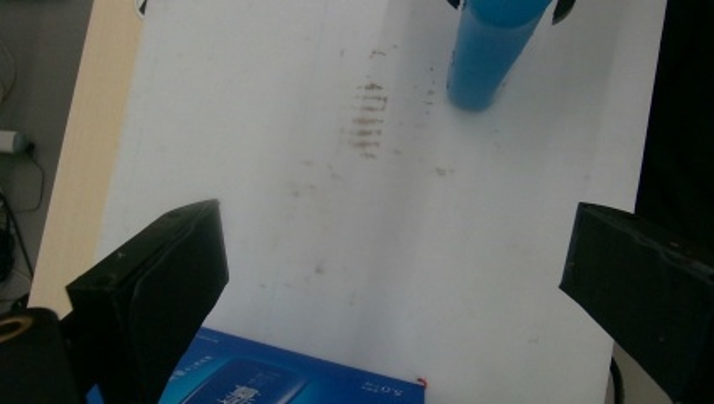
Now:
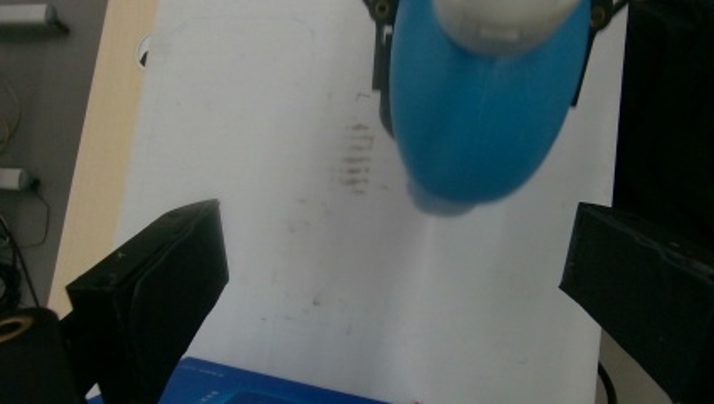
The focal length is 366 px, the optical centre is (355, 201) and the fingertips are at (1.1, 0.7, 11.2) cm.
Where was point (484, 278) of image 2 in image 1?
[495, 250]
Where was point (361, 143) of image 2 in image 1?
[374, 104]
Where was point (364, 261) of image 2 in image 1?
[371, 228]
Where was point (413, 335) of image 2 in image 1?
[418, 308]
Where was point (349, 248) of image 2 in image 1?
[356, 214]
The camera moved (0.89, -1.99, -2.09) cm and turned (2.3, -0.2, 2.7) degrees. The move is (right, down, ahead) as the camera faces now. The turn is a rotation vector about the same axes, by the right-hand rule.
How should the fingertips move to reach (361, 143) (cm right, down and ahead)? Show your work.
In image 1: (374, 104)
Lens distortion: small
With the camera's turn undone = (374, 104) rotated by (-2.3, 0.2, -2.7) degrees = (371, 119)
Parallax in y = 119 - 143 = -24 px
Pixels from centre = 119 - 201 = -82 px
Depth = (focal length * move down - pixels from centre * move ahead) / parallax = (366 * (-1.99) - (-82) * (-2.09)) / (-24) = (-728.34 - 171.38) / (-24) = -899.72 / (-24) = 37.5 cm
Right of the camera = (x - centre x) * depth / focal length = (361 - 355) * 37.5 / 366 = 0.6 cm
Down from the camera = (y - centre y) * depth / focal length = (143 - 201) * 37.5 / 366 = -5.9 cm
Offset = (right, down, depth) - fingertips = (0.6, -5.9, 37.5) - (1.1, 0.7, 11.2) = (-0.5, -6.6, 26.3) cm
Between the fingers? no
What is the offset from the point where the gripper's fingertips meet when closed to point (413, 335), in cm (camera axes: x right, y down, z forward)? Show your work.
In image 1: (418, 308)
Lens distortion: small
With the camera's turn undone = (418, 308) rotated by (-2.3, 0.2, -2.7) degrees = (426, 321)
Parallax in y = 321 - 335 = -14 px
Pixels from centre = 321 - 201 = 120 px
Depth = (focal length * move down - pixels from centre * move ahead) / parallax = (366 * (-1.99) - 120 * (-2.09)) / (-14) = (-728.34 - (-250.8)) / (-14) = -477.54 / (-14) = 34.1 cm
Right of the camera = (x - centre x) * depth / focal length = (413 - 355) * 34.1 / 366 = 5.4 cm
Down from the camera = (y - centre y) * depth / focal length = (335 - 201) * 34.1 / 366 = 12.5 cm
Offset = (right, down, depth) - fingertips = (5.4, 12.5, 34.1) - (1.1, 0.7, 11.2) = (4.3, 11.8, 22.9) cm
Between the fingers? no
